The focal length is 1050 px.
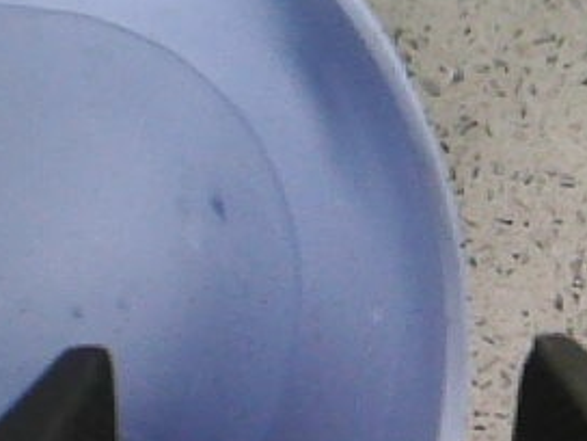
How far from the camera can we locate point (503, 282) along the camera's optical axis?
21.0 cm

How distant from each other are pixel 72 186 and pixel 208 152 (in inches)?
1.07

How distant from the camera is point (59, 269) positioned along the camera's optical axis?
203 millimetres

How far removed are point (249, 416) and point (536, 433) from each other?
0.095 meters

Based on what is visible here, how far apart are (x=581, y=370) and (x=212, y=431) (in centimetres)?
10.5

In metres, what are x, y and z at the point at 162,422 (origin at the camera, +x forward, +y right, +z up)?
(0.200, -0.024, -0.037)

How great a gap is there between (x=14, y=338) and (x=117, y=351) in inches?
0.77

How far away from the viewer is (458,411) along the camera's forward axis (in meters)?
0.142

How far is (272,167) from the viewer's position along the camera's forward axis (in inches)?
7.64

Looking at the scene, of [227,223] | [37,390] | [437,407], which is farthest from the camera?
[227,223]

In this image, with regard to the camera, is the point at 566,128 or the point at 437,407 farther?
the point at 566,128

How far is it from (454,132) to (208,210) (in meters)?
0.052

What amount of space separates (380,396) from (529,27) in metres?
0.089

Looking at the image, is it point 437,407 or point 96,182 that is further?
point 96,182

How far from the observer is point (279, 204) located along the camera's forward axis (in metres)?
0.194

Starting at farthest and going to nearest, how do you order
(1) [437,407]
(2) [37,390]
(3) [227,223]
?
(3) [227,223], (1) [437,407], (2) [37,390]

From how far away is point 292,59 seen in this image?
16.6cm

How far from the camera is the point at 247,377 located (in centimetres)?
19.8

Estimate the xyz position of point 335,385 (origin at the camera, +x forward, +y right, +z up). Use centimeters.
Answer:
(17.6, 0.7, -2.7)

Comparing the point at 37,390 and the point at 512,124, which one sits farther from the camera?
the point at 512,124

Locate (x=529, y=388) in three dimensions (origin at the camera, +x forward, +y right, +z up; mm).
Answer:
(110, 24, -17)

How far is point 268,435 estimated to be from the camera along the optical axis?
0.193m

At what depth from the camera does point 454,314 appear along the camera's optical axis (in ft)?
0.471
